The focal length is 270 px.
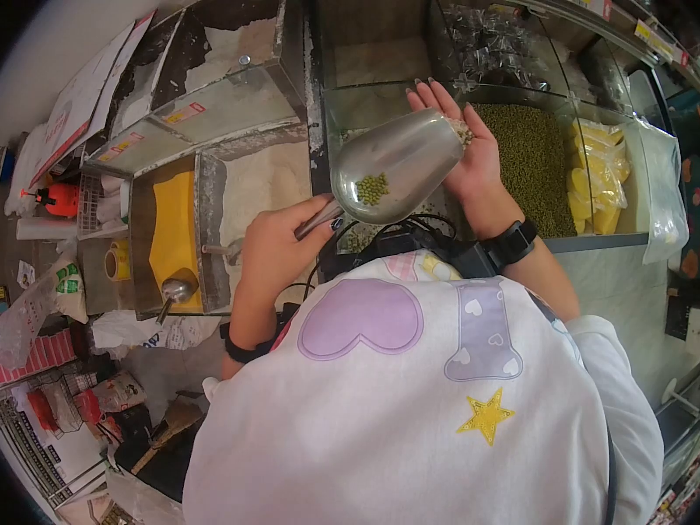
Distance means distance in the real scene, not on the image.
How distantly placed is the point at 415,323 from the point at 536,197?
1.835ft

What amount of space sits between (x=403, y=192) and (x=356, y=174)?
58 millimetres

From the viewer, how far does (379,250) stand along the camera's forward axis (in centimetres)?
32.7

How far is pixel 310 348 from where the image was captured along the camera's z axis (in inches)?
6.44

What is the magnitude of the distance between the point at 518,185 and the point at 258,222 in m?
0.56

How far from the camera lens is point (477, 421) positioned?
0.12 metres

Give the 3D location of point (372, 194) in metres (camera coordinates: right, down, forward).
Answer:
(0.025, -0.077, 0.298)

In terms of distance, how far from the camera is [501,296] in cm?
16.1

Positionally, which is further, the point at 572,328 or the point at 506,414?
the point at 572,328

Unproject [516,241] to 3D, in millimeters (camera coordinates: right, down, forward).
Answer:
(173, -22, 241)

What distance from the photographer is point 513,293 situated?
0.16m

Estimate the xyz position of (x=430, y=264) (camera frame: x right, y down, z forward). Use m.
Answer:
(0.083, 0.002, 0.267)

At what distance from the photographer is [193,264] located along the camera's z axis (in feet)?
2.14

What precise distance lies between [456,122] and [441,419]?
29.1 cm

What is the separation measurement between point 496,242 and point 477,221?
0.03 meters

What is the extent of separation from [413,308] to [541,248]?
0.19 m

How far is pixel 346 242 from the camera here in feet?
2.17

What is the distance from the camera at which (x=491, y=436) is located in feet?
0.38

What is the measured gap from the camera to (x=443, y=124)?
0.819 ft
